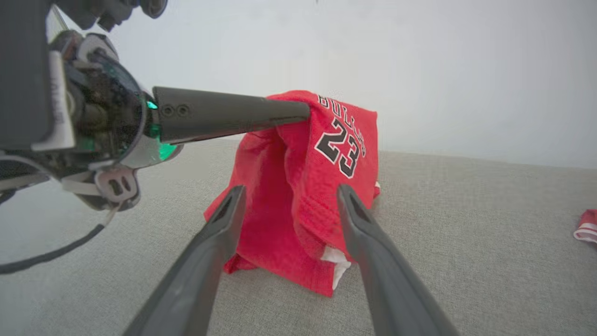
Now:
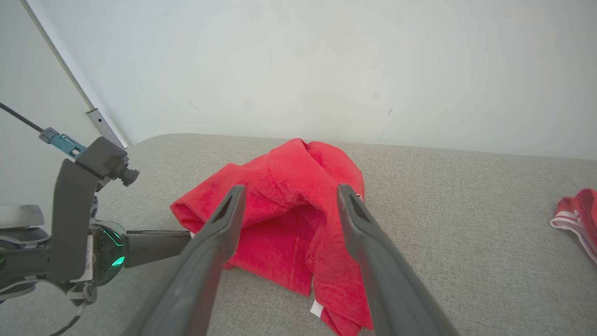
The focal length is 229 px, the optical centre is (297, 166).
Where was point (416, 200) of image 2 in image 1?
[437, 209]
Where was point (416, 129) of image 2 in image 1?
[434, 137]
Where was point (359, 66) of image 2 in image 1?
[378, 75]
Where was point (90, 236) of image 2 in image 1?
moved
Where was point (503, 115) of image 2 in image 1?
[523, 124]
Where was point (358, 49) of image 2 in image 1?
[377, 58]
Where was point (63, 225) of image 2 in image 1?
moved
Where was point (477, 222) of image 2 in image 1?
[500, 232]
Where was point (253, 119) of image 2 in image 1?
hidden
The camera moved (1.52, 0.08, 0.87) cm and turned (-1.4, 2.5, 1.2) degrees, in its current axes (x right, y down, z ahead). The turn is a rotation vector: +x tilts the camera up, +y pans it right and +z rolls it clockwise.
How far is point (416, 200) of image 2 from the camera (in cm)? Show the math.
Same point in image 1: (437, 209)
Lens distortion: small
With the camera's turn undone = (437, 209) rotated by (1.4, -2.5, -1.2) degrees = (424, 199)
Parallax in x = 424 - 416 = 8 px, too small to triangulate
Depth by eye: about 26.1 cm
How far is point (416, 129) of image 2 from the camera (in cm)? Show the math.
Same point in image 1: (434, 137)
Lens distortion: small
With the camera's turn undone = (434, 137) rotated by (1.4, -2.5, -1.2) degrees = (421, 129)
Parallax in x = 421 - 416 = 5 px, too small to triangulate
Depth by eye: about 47.8 cm
